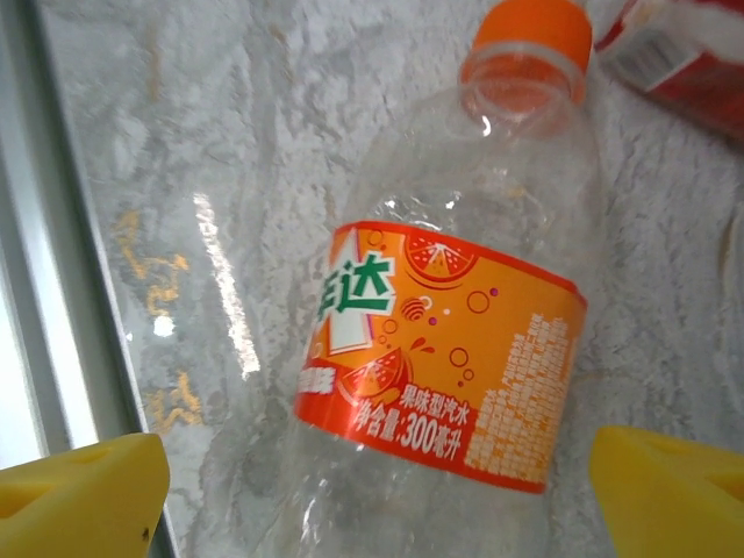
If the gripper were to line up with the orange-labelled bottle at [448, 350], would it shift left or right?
Right, that's it.

